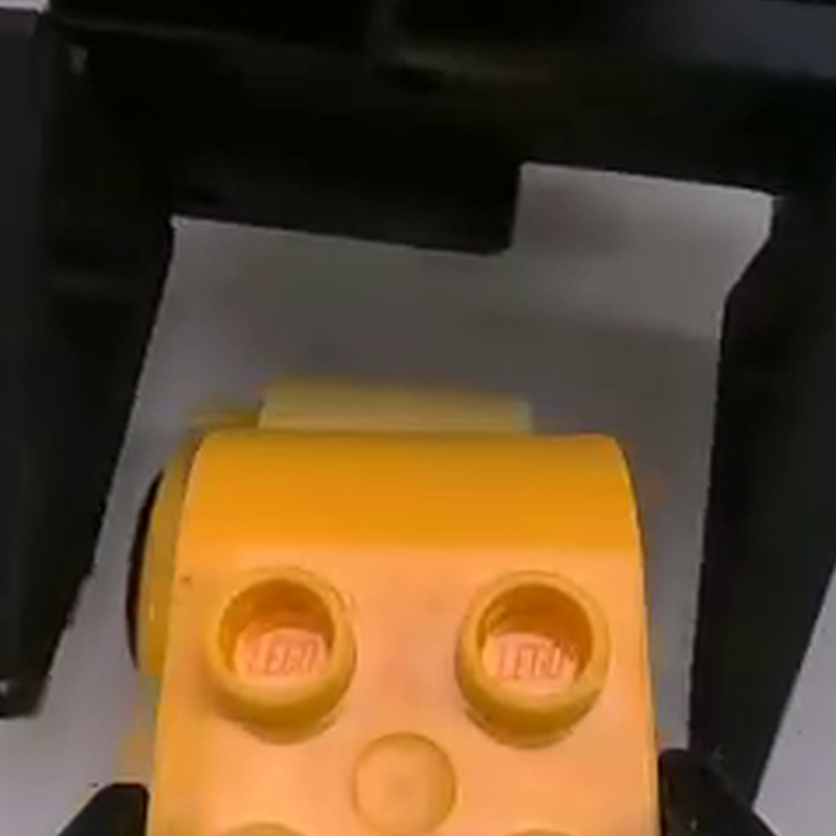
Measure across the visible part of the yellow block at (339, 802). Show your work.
True size ~ 3.2 cm
Edges: (155, 802), (655, 802)
Size in the image = 655 - 155 = 500 px
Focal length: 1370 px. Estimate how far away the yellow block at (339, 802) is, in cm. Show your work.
Distance = focal length * true size / size in the image = 1370 * 3.2 / 500 = 8.8 cm
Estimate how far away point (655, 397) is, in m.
0.206
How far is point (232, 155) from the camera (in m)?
0.176
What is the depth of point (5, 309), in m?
0.144
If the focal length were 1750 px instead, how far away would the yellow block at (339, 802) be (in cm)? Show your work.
Distance = focal length * true size / size in the image = 1750 * 3.2 / 500 = 11.2 cm
